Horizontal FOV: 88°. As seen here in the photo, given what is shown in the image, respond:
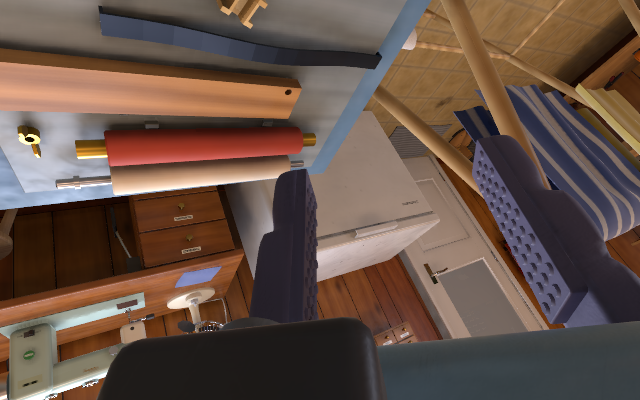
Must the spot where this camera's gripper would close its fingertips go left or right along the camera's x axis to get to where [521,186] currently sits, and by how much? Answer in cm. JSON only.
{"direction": "right", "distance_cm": 5.6}

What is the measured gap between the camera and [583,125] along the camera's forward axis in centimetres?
58.2

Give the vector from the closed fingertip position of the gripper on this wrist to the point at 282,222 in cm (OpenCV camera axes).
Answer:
(-0.9, 1.2, -2.1)

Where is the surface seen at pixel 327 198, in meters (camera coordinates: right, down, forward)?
(0.035, -0.007, 1.540)

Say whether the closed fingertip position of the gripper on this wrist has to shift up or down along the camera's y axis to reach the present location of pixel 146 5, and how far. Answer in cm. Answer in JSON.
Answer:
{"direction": "up", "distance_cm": 17.7}

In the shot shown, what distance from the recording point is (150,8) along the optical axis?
31.4 cm

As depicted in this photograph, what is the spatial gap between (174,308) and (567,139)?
1.577m

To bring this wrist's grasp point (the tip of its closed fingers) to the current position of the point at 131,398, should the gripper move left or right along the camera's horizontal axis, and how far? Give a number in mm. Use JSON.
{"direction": "left", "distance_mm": 18}

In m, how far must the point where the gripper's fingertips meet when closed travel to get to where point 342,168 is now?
1.581

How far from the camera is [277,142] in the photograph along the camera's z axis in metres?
0.503

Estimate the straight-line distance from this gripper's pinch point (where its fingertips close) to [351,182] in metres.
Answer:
1.549

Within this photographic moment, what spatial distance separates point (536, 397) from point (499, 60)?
265.9 cm

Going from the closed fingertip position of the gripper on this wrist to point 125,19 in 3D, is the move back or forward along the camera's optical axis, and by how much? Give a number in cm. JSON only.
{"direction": "forward", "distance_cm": 18.4}

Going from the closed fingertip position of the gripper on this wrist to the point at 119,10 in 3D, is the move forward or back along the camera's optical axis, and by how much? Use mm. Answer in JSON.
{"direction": "forward", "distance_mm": 187}

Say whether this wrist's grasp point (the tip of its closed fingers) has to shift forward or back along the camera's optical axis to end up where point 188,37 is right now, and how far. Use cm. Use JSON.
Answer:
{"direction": "forward", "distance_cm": 21.8}

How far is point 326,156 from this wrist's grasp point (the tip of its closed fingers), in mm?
573

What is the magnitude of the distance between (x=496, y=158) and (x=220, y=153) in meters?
0.418

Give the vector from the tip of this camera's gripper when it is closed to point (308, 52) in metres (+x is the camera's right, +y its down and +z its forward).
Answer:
(-0.012, -0.173, 0.282)

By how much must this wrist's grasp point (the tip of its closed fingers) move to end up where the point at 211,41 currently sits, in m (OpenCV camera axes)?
(-0.111, -0.160, 0.228)

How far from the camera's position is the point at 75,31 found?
1.005 feet
